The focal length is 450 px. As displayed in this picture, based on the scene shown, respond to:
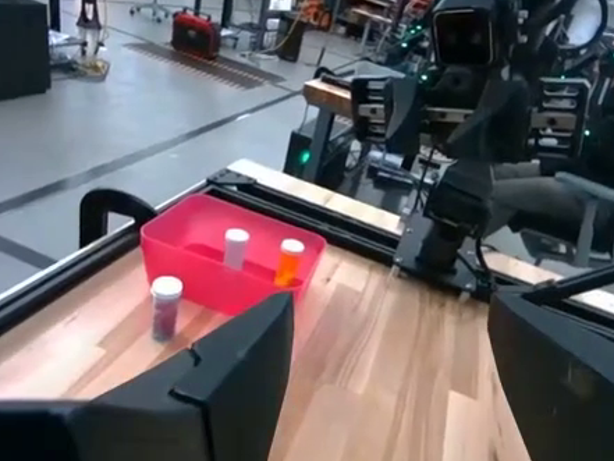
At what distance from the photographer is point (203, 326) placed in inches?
19.29

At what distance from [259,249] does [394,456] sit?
29.8 cm

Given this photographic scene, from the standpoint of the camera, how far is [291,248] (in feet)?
1.77

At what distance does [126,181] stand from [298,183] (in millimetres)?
1917

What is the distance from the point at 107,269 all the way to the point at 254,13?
204.81 inches

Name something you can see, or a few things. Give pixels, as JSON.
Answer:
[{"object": "red bin", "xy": [197, 251]}]

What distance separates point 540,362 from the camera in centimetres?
7.7

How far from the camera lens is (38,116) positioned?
9.841 ft

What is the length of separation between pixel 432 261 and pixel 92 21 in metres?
4.53

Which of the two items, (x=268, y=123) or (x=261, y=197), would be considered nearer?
(x=261, y=197)

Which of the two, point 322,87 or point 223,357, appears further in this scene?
point 322,87

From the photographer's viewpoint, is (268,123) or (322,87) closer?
(322,87)

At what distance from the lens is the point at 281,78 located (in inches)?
197.89

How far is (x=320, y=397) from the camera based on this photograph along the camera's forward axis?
43.7 cm

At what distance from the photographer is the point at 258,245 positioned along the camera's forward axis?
0.58 m

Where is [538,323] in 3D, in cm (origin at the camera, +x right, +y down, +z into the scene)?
(4.4, 1.8, 8.1)

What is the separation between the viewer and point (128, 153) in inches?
110.63

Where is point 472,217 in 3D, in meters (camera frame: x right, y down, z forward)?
(0.228, -0.017, 0.599)
